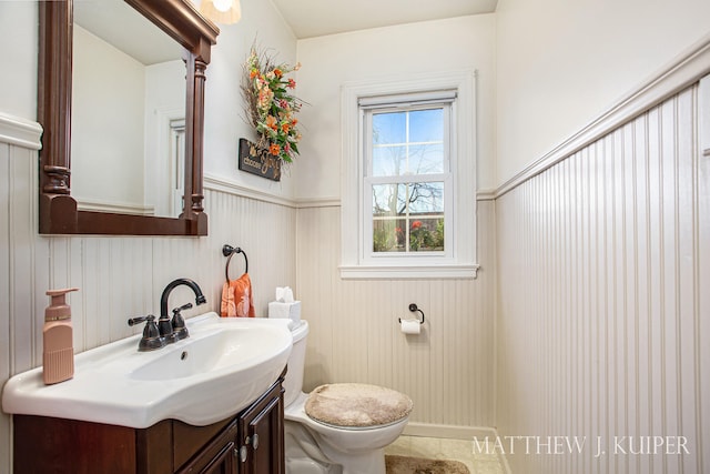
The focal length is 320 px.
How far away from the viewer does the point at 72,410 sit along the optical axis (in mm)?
623

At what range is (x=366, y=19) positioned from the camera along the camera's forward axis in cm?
200

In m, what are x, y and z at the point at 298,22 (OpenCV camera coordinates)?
(-0.36, -1.37, 2.04)

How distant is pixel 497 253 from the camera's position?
6.26ft

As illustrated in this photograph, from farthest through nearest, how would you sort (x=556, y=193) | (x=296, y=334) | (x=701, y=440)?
(x=296, y=334) > (x=556, y=193) > (x=701, y=440)

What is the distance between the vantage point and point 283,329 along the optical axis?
1.16 m

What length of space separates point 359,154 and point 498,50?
3.36ft

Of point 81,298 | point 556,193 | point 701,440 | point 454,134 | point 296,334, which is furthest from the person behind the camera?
point 454,134

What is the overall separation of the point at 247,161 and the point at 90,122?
0.76 m

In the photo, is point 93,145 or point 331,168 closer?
point 93,145

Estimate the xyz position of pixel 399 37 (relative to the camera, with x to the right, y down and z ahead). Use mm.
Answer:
(291, -1292, 2057)

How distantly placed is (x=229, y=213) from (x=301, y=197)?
77 centimetres

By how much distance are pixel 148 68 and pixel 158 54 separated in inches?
2.8

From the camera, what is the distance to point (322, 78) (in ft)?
7.11

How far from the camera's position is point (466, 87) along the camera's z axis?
1.98 metres

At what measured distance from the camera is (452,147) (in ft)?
6.77

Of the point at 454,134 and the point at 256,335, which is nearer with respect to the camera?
the point at 256,335

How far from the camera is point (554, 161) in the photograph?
42.7 inches

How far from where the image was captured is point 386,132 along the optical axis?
219 cm

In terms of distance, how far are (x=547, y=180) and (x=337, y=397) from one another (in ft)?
4.38

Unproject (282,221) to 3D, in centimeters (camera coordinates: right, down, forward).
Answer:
(-46, -10, 201)

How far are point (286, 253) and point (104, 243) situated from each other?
3.88 feet

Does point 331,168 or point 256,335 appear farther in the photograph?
point 331,168
